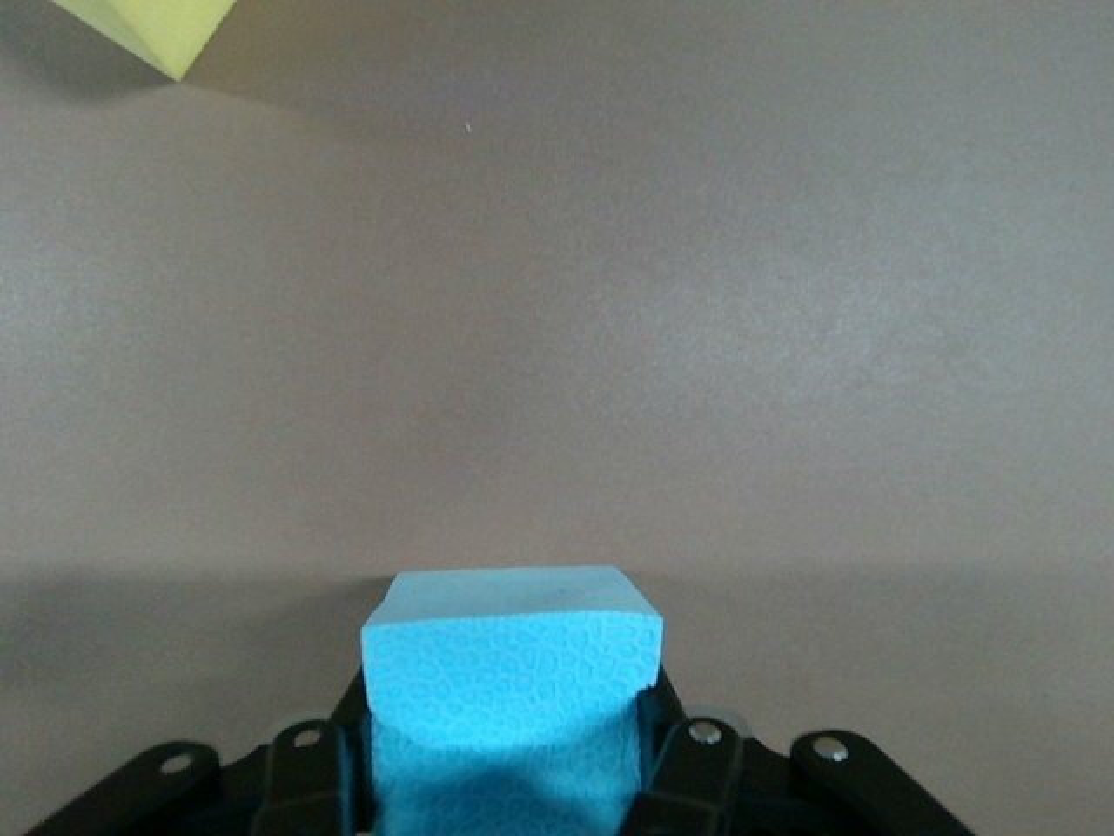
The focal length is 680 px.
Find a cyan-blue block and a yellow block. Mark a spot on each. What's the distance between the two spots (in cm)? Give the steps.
Cyan-blue block: pixel (505, 674), depth ≈ 12.3 cm
Yellow block: pixel (167, 33), depth ≈ 18.8 cm
Gap in the image plane ≈ 18.6 cm
Depth gap = 18.8 − 12.3 = 6.5 cm
Straight-line distance = √(gap in the image plane² + depth gap²) = √(18.6² + 6.5²) = 19.7 cm
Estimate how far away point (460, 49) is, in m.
0.214
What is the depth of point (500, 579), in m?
0.180
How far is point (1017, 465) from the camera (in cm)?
22.2
